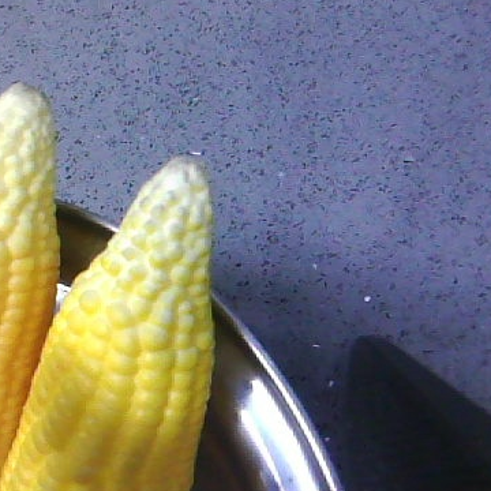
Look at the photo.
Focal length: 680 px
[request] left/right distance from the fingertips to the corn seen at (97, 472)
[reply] 1.3 centimetres to the left
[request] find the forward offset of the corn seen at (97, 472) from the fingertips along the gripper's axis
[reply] 1.8 centimetres
